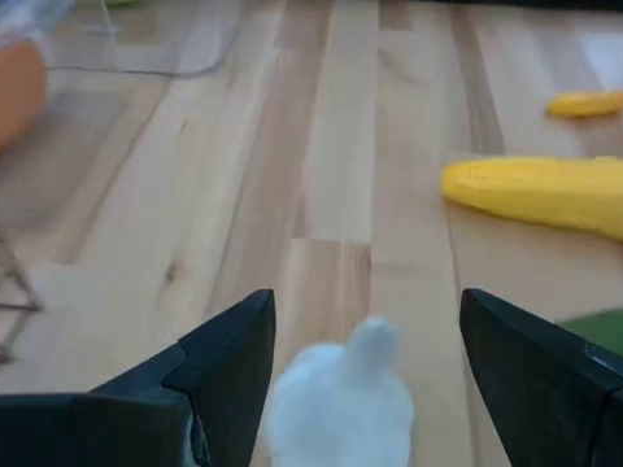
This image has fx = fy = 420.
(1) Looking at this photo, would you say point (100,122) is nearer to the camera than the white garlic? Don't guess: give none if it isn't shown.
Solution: Nope
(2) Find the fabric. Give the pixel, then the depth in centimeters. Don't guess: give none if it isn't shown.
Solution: none
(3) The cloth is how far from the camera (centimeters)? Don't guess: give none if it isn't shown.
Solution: none
